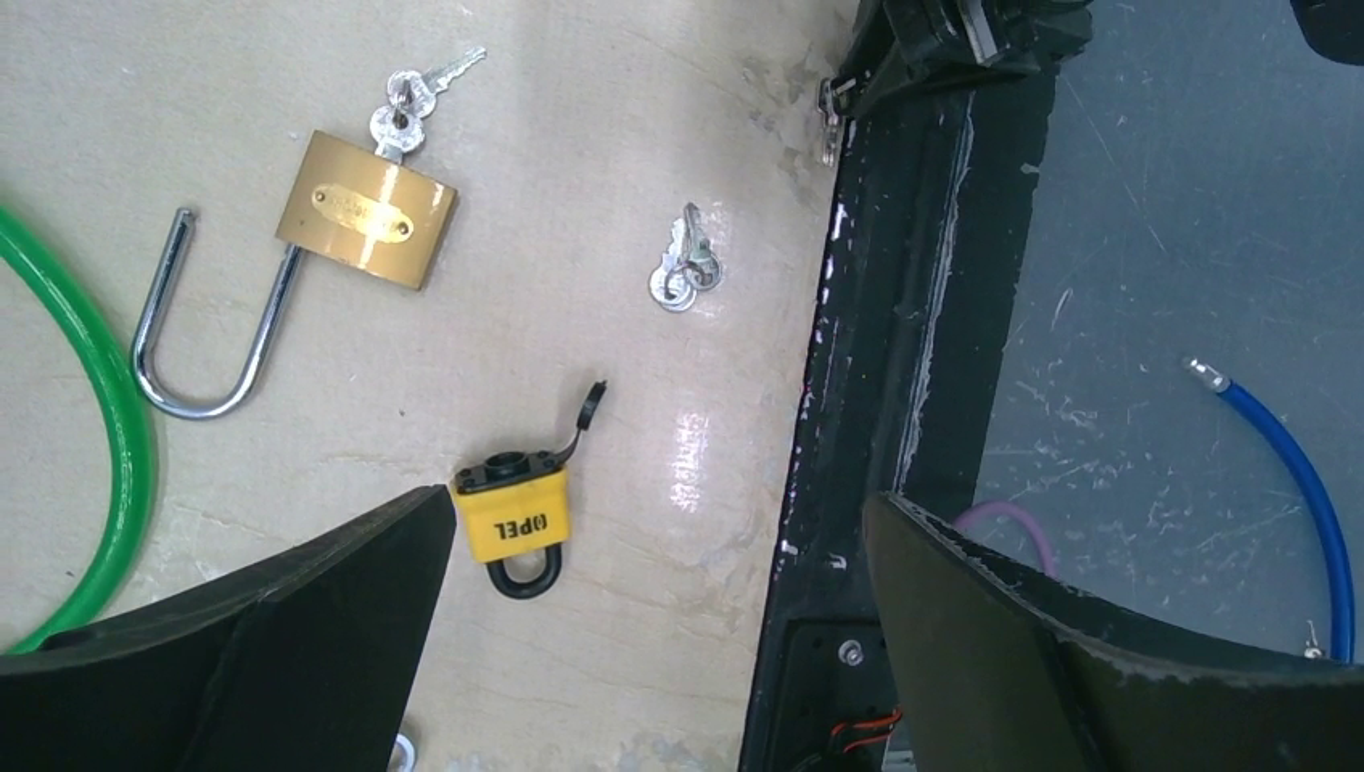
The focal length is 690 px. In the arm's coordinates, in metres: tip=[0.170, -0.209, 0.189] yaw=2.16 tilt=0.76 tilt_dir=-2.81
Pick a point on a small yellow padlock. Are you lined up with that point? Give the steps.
Small yellow padlock: at (509, 491)
Spot straight below the gripper: (583, 405)
Error right in the picture ≈ -0.032 m
Error up in the picture ≈ -0.034 m
Picture right, in the arm's axes = (cos(yaw), sin(yaw)) = (cos(2.16), sin(2.16)) = (-0.556, 0.831)
Picture up, in the arm's axes = (-sin(yaw), cos(yaw)) = (-0.831, -0.556)
Move = error right * picture right + error up * picture up = -0.032 * (-0.556, 0.831) + (-0.034) * (-0.831, -0.556) = (0.046, -0.008) m
Target = tip + move = (0.170, -0.209) + (0.046, -0.008) = (0.216, -0.217) m
Length of the move = sqrt(0.046^2 + (-0.008)^2) = 0.047 m
Lined up (within 0.02 m)? 0.047 >= 0.02, so no
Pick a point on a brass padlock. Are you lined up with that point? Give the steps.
Brass padlock: at (367, 209)
Spot straight below the gripper: (583, 405)
Error right in the picture ≈ -0.084 m
Error up in the picture ≈ 0.081 m
Picture right, in the arm's axes = (cos(yaw), sin(yaw)) = (cos(2.16), sin(2.16)) = (-0.556, 0.831)
Picture up, in the arm's axes = (-sin(yaw), cos(yaw)) = (-0.831, -0.556)
Move = error right * picture right + error up * picture up = -0.084 * (-0.556, 0.831) + 0.081 * (-0.831, -0.556) = (-0.021, -0.115) m
Target = tip + move = (0.170, -0.209) + (-0.021, -0.115) = (0.149, -0.324) m
Length of the move = sqrt((-0.021)^2 + (-0.115)^2) = 0.117 m
Lined up (within 0.02 m)? 0.117 >= 0.02, so no
